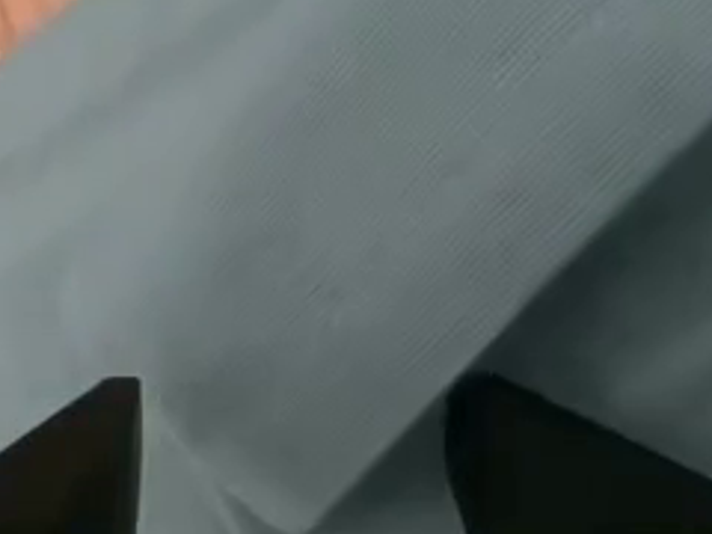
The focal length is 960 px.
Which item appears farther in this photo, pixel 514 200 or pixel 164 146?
pixel 164 146

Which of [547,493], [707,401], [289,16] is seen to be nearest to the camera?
[547,493]

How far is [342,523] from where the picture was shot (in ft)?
0.40

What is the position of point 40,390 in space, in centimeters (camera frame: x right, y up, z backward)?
(-4.8, -1.9, -14.1)

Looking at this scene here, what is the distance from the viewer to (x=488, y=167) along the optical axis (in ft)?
0.38

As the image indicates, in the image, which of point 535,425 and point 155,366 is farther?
point 155,366

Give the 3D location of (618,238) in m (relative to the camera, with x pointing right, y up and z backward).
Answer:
(0.030, 0.003, -0.117)

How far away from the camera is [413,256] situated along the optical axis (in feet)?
0.38

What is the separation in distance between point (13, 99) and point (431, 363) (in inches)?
3.49

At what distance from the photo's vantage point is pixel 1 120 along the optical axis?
0.516 ft

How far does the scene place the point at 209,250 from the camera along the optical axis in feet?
0.41

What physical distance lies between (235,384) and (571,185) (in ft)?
0.15

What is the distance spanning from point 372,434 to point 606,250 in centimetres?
3.5

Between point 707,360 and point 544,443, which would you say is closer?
point 544,443

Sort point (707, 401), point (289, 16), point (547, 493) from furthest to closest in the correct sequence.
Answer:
point (289, 16) > point (707, 401) > point (547, 493)

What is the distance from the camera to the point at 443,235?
11.5 cm

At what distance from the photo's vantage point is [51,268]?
0.15 metres

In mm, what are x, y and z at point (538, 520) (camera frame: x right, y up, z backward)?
(16, -23, -89)

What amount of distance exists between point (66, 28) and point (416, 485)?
0.10 m

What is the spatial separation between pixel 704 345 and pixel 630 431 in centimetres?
1.2

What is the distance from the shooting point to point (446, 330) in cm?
11.4

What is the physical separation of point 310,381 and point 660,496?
0.05 m

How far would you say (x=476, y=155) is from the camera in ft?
0.38
